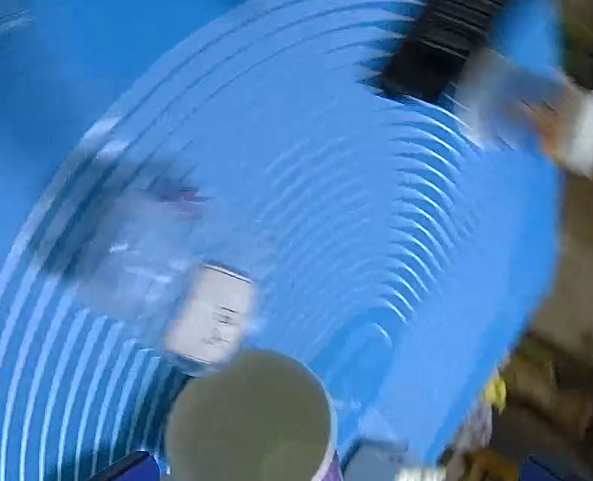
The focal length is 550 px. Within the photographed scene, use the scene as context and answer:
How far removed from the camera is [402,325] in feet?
1.43

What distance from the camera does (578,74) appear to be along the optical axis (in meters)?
1.06

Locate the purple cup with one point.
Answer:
[252,437]

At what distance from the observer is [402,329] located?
17.42 inches

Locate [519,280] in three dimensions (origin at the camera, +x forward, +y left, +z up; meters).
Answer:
(0.627, -0.261, -0.042)

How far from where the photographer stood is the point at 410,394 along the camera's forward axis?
1.693ft

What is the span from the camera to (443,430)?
0.67 metres

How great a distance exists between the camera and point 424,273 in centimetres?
43.0

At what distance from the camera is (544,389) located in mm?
1595

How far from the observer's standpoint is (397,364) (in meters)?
0.46

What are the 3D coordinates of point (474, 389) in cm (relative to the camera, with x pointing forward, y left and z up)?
(68.5, -23.0, -19.0)

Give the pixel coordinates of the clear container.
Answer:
(154, 258)
